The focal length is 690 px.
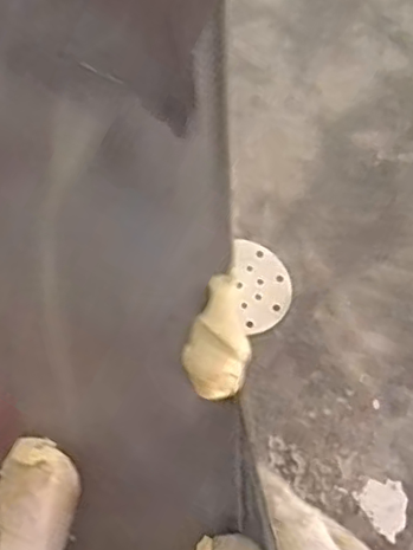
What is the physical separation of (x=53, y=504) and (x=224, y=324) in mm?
91

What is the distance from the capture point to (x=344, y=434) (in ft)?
2.91

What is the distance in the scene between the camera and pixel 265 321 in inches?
37.00

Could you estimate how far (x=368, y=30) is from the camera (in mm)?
1177

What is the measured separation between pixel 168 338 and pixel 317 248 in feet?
2.52

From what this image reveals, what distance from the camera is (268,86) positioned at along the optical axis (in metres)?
1.07

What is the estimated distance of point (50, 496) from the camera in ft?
0.80

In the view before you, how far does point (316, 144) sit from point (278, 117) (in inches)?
2.65

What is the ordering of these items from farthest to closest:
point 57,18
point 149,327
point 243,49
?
point 243,49
point 149,327
point 57,18

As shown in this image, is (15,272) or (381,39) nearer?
(15,272)

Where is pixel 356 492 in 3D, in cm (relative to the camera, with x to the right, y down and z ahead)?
(18.3, 26.8, 86.0)

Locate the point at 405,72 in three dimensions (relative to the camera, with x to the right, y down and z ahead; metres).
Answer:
(0.297, -0.304, 1.146)

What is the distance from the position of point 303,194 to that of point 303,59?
23.1 cm

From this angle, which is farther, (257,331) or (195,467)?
(257,331)

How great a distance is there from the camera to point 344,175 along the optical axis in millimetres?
1053

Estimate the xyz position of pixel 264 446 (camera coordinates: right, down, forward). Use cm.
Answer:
(7.2, 21.7, 87.4)

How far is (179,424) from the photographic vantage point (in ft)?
0.86

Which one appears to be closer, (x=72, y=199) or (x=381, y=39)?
(x=72, y=199)

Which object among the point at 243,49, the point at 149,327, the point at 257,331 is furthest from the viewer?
the point at 243,49

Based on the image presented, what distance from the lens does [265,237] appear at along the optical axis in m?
0.98

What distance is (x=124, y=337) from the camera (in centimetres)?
25.4

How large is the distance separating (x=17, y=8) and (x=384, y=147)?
3.027 feet

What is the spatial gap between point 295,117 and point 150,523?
862 millimetres
